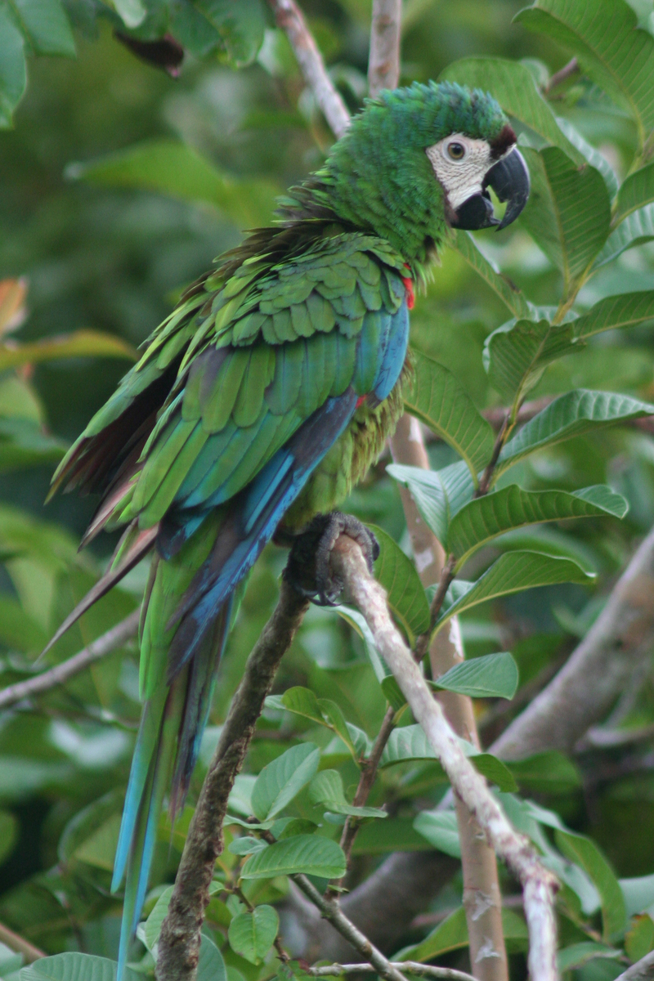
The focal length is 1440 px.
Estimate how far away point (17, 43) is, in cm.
68.4
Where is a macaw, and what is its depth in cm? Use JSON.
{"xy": [271, 405], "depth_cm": 67.0}
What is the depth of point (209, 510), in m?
0.651
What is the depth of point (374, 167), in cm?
75.5
